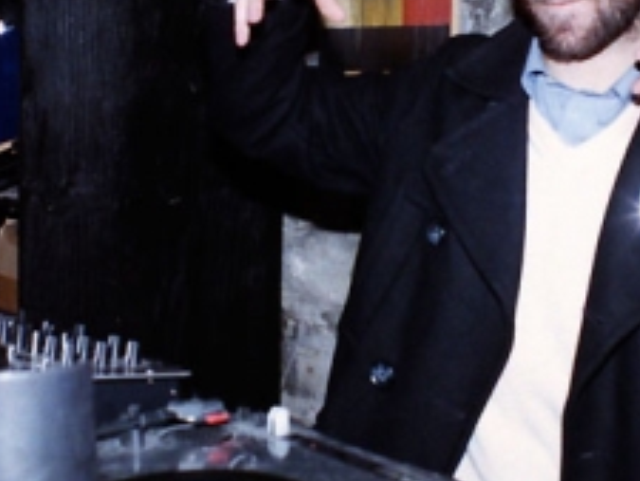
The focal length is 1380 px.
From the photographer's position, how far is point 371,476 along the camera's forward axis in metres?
1.27

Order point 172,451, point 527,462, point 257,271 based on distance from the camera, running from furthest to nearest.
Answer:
1. point 257,271
2. point 527,462
3. point 172,451

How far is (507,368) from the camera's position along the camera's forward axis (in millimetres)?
2130

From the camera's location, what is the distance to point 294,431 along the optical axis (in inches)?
54.6

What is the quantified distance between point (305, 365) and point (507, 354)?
95cm

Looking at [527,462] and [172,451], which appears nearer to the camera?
[172,451]

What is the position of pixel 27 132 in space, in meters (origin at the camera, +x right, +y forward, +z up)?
(-0.54, 2.49, 0.20)

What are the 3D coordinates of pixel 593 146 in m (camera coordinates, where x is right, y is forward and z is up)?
(0.41, 2.13, 0.14)

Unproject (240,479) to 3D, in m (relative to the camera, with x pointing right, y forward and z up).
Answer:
(-0.07, 1.23, -0.21)

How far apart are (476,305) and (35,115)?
0.90 metres

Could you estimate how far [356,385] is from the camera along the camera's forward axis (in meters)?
2.27

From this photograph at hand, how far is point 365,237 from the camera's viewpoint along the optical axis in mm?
2347

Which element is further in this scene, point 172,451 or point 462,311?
point 462,311

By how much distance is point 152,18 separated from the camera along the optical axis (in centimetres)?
263

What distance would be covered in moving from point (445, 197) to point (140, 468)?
1.00m

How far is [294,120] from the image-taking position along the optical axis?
242 cm

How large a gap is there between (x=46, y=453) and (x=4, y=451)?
0.03 metres

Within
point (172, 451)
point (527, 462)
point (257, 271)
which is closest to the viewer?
point (172, 451)

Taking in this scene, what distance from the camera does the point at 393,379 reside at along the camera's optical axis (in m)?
2.22

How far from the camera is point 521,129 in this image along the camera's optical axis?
2.17 m

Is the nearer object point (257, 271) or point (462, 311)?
point (462, 311)

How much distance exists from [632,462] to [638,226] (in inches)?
12.8

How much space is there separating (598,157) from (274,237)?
98 centimetres
